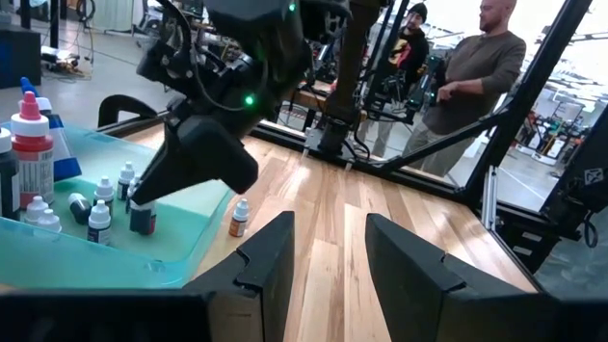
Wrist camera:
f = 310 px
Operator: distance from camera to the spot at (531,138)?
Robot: 354.0 centimetres.
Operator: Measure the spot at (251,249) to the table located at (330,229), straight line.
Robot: 39.8 centimetres.
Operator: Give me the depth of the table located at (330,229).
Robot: 46.4 centimetres.
